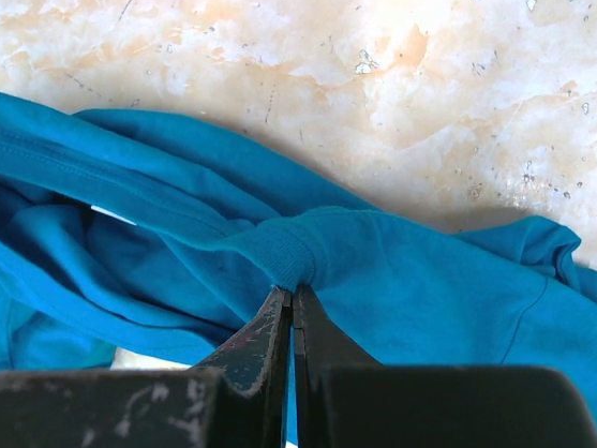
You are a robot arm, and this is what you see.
The camera's distance to the t-shirt at (422, 286) comes out to 19.5 cm.
The surface at (427, 189) appears at a camera distance of 22.5 cm.
From the viewpoint of this photo, the surface at (207, 12) is 24.1 cm away.
